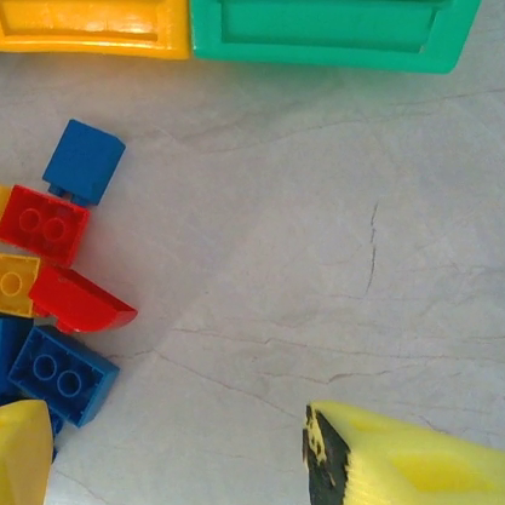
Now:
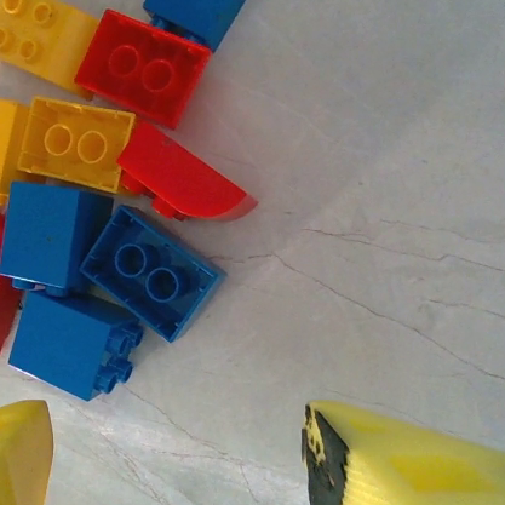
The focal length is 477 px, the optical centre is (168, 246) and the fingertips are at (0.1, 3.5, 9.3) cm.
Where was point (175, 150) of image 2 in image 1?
[71, 281]
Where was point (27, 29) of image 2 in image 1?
out of view
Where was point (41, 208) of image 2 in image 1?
out of view
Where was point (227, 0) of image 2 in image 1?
[100, 171]
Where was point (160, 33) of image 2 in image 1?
[53, 200]
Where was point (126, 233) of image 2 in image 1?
[40, 346]
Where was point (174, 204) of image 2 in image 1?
[74, 321]
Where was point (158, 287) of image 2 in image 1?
[68, 385]
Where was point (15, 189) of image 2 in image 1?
out of view
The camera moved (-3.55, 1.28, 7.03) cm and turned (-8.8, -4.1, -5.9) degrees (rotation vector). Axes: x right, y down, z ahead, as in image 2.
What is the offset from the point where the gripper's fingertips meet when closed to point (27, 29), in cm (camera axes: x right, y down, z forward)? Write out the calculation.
In image 1: out of view, so can't triangulate
Estimated depth: about 20.4 cm
Right of the camera = (x - centre x) * depth / focal length = (27 - 168) * 20.4 / 477 = -6.0 cm
Down from the camera = (y - centre y) * depth / focal length = (29 - 246) * 20.4 / 477 = -9.3 cm
Offset = (right, down, depth) - fingertips = (-6.0, -9.3, 20.4) - (0.1, 3.5, 9.3) = (-6.1, -12.8, 11.1) cm
Between the fingers? no
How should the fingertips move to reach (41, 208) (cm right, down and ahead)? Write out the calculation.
In image 1: out of view, so can't triangulate
Estimated depth: about 18.7 cm
Right of the camera = (x - centre x) * depth / focal length = (41 - 168) * 18.7 / 477 = -5.0 cm
Down from the camera = (y - centre y) * depth / focal length = (208 - 246) * 18.7 / 477 = -1.5 cm
Offset = (right, down, depth) - fingertips = (-5.0, -1.5, 18.7) - (0.1, 3.5, 9.3) = (-5.1, -5.0, 9.4) cm
Between the fingers? no
